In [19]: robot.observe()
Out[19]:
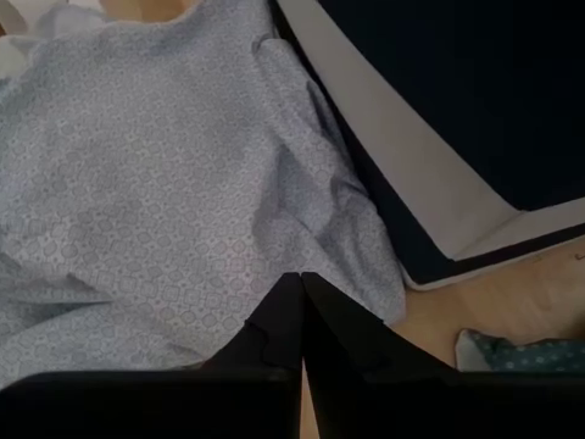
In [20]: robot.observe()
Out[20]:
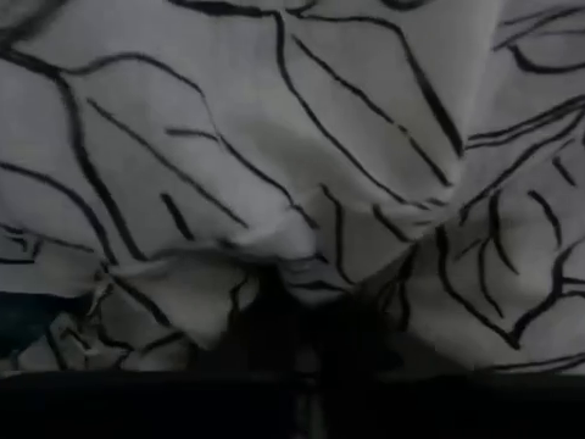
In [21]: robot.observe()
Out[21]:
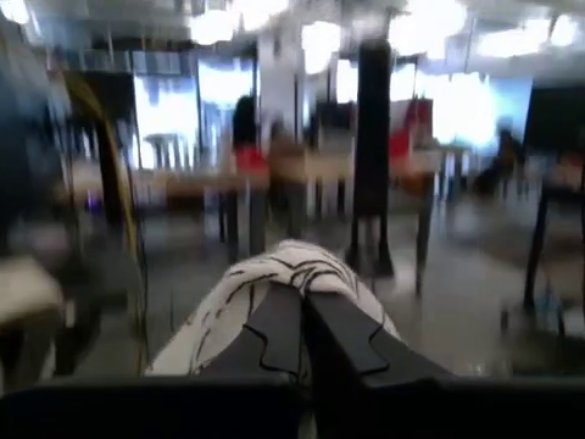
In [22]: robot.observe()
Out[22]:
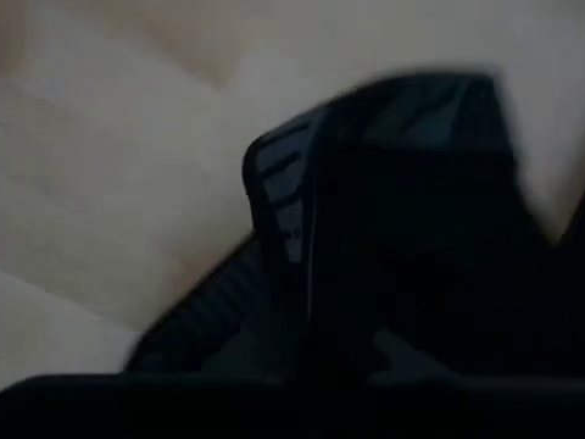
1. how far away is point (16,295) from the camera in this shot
19.0 centimeters
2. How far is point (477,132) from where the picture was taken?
19.7 centimeters
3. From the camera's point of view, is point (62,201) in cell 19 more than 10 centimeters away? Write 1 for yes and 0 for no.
1
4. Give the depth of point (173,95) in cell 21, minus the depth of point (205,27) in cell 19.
326.9 centimeters
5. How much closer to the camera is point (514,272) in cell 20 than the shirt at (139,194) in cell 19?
13.9 centimeters
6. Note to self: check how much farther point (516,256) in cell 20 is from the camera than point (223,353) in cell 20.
2.9 centimeters
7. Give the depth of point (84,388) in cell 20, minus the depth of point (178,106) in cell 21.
-355.0 centimeters
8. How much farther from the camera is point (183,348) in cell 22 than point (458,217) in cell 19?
3.3 centimeters
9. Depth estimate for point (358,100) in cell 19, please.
20.1 centimeters
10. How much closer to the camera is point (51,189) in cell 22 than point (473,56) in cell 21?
332.7 centimeters
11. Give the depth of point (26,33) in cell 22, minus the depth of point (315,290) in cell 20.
9.9 centimeters
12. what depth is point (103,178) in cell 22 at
19.4 centimeters
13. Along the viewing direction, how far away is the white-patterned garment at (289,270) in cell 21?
9.9 centimeters
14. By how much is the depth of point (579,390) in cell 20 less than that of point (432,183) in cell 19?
13.5 centimeters
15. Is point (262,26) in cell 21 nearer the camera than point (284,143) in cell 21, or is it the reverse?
Point (284,143) in cell 21
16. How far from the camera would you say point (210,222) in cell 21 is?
361.1 centimeters
